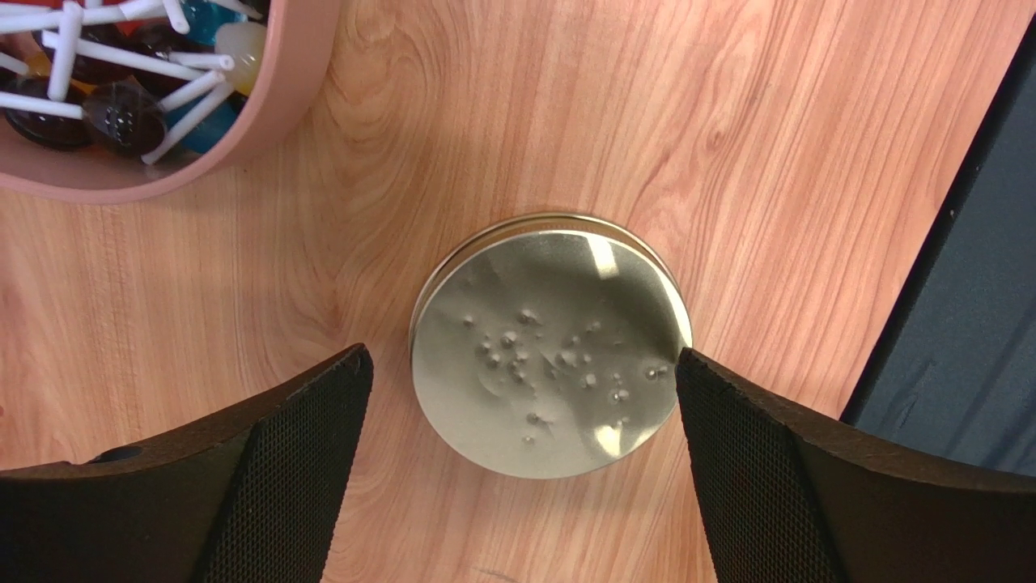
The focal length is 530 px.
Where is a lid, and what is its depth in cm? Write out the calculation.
Pixel: (548, 327)
Edges: (410, 356), (691, 334)
Size in the image = sqrt((691 - 410)^2 + (356 - 334)^2) = 282 px
True size ≈ 8.1 cm
Distance from the camera = focal length * true size / size in the image = 530 * 8.1 / 282 = 15.2 cm
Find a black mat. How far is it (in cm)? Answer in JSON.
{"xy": [961, 364], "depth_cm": 17.5}
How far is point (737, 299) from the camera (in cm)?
16.2
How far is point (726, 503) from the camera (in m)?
0.112
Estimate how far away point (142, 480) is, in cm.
6.1
